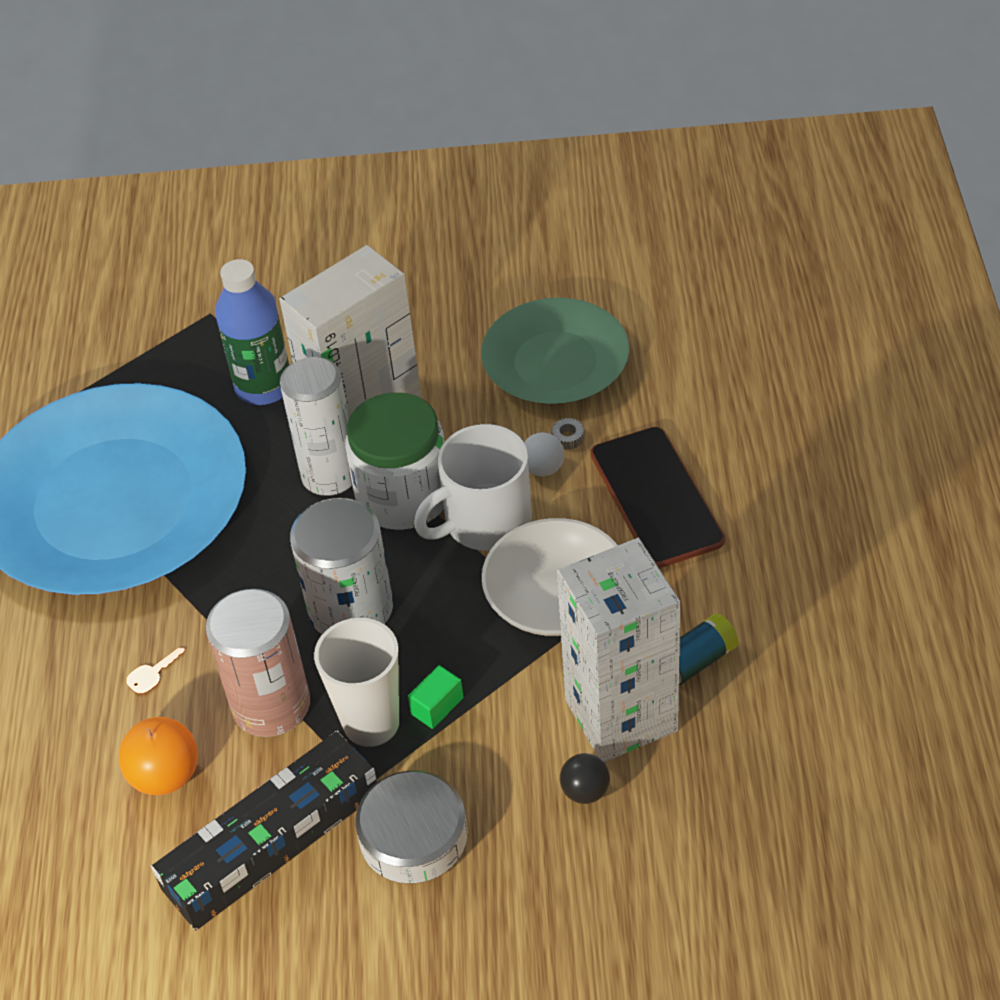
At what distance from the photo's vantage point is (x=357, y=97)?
3359 millimetres

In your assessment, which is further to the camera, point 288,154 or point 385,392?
point 288,154

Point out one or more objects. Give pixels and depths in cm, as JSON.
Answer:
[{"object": "block", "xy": [435, 696], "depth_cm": 149.8}]

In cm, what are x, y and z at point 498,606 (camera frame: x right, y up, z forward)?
(-0.1, -9.0, 156.2)

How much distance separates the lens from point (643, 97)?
10.845 ft

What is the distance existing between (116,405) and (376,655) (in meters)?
0.431

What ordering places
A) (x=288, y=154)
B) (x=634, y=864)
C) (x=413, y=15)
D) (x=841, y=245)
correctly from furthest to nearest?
(x=413, y=15) > (x=288, y=154) > (x=841, y=245) > (x=634, y=864)

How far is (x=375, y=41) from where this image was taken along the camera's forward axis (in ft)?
11.366

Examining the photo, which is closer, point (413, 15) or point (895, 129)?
point (895, 129)

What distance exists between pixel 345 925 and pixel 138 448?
0.543 metres

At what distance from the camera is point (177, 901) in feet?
4.579

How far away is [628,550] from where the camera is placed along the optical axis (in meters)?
1.395

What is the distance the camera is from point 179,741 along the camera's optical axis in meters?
1.461

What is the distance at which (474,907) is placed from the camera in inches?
55.40

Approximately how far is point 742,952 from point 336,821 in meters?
0.332

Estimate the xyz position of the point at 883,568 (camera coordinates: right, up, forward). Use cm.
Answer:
(33.1, -5.9, 159.0)

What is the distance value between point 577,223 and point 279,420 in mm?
388

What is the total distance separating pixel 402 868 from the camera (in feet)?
4.598
